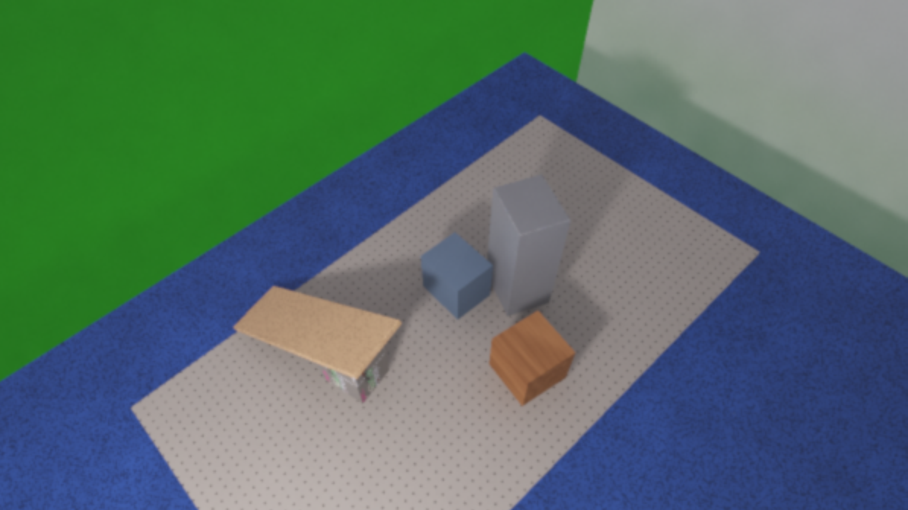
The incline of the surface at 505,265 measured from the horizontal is 90 deg.
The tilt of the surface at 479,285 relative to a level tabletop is 89 deg.
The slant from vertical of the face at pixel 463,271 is 90 deg.
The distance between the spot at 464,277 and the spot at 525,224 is 10.2 centimeters.
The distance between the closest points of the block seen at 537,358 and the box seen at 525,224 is 3.3 centimeters.
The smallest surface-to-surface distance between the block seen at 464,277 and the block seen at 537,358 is 6.3 centimeters.
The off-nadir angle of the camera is 37 deg.
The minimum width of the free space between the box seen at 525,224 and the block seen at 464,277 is 0.7 centimeters.
